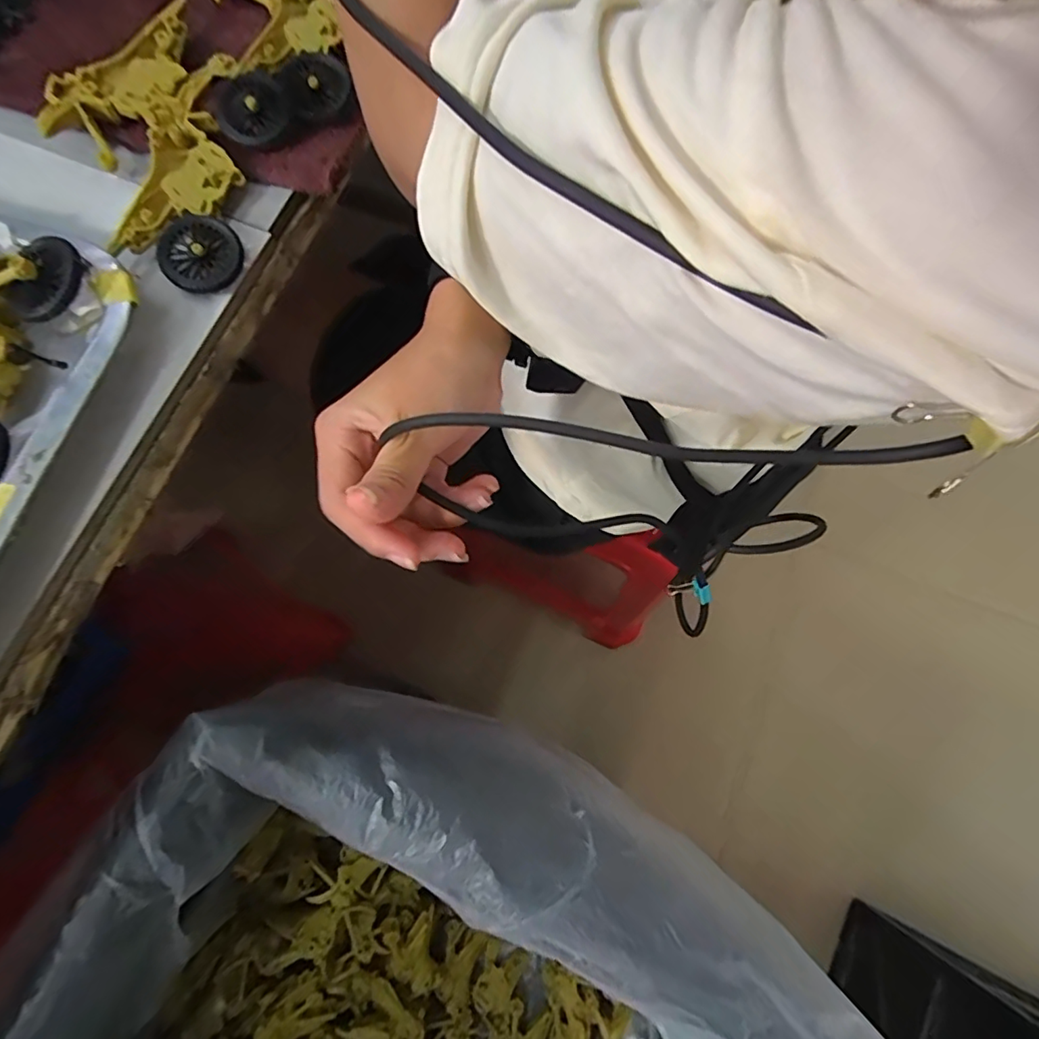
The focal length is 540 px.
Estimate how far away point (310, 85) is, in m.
0.28
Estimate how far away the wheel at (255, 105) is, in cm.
27.9
